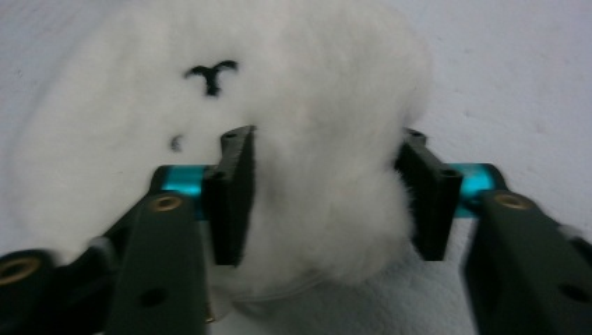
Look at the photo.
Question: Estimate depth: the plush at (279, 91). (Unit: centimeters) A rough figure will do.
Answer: approximately 13 centimeters

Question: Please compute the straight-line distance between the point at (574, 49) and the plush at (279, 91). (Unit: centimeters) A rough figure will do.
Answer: approximately 12 centimeters

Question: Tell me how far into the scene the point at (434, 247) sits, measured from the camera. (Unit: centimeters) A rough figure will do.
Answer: approximately 8 centimeters

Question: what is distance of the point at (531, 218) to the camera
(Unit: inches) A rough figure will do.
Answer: approximately 3 inches

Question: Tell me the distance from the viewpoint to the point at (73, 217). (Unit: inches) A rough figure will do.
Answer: approximately 4 inches

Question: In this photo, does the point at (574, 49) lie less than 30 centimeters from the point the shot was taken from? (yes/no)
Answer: yes

